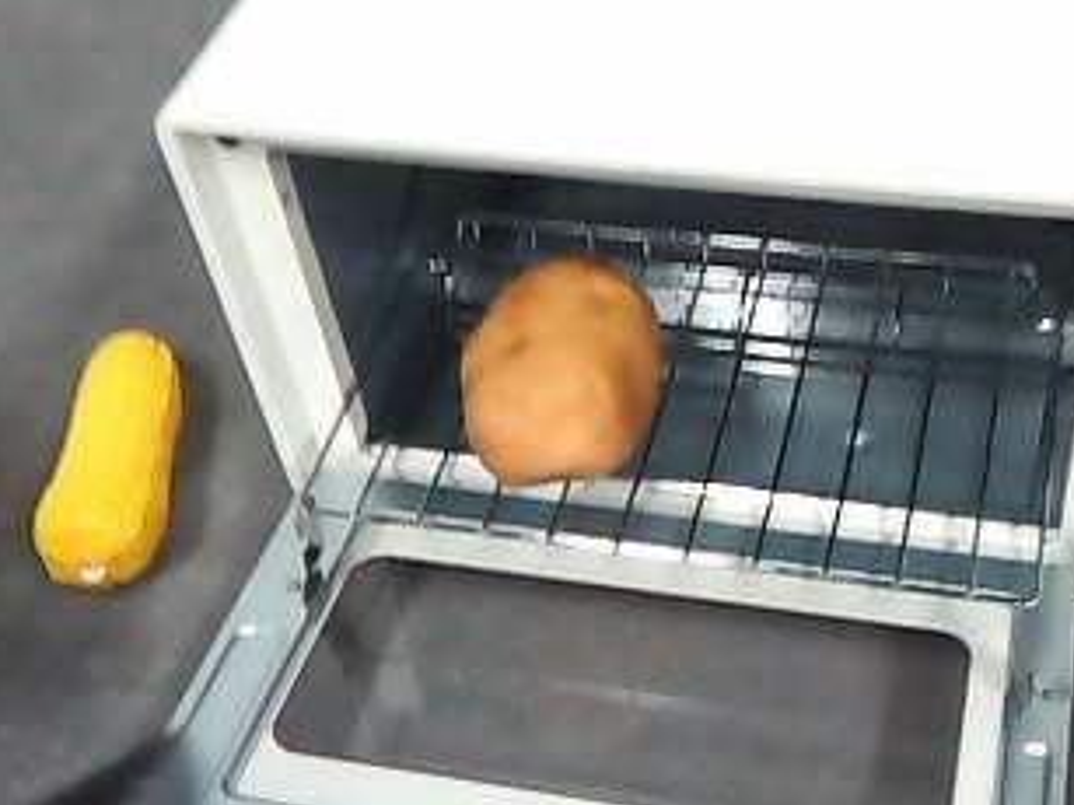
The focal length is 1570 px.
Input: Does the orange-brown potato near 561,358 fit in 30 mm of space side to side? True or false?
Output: False
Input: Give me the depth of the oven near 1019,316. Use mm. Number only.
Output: 645
